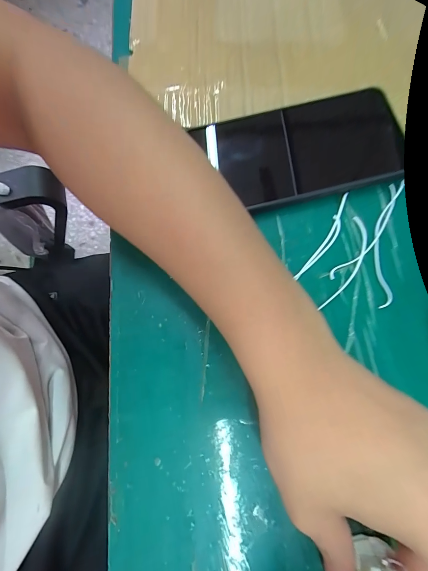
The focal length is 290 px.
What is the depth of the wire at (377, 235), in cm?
20.6
